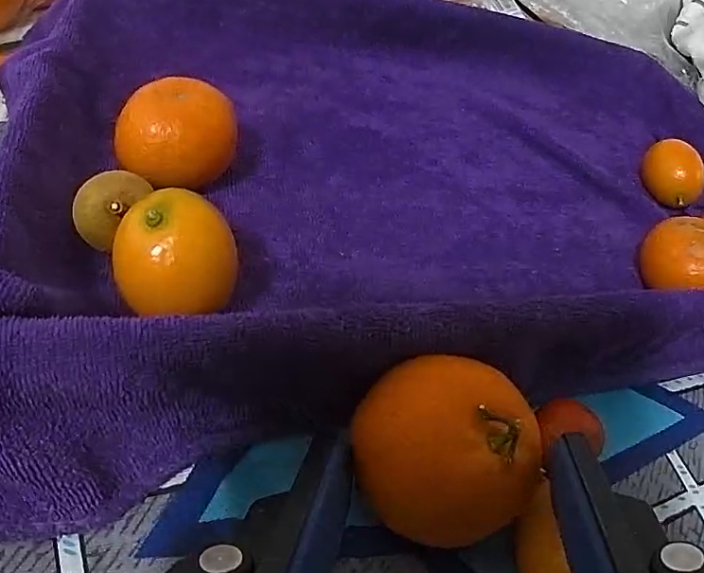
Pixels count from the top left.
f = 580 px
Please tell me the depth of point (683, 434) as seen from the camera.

The z-distance from the camera to point (683, 434) is 0.164 m.

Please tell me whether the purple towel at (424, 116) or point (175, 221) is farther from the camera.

Of the purple towel at (424, 116) and point (175, 221), the one farther from the camera is the purple towel at (424, 116).

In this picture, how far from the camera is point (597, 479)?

The estimated depth of point (597, 479) from the camera is 0.091 m.

